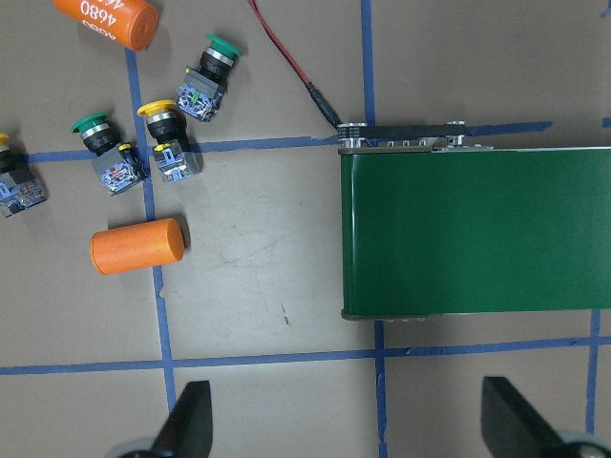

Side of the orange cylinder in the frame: left.
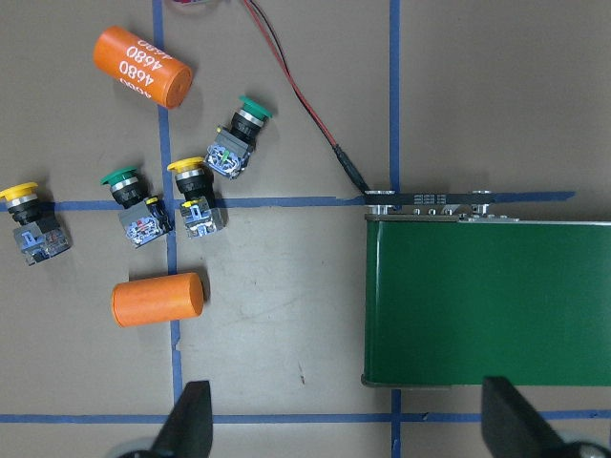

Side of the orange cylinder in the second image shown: left.
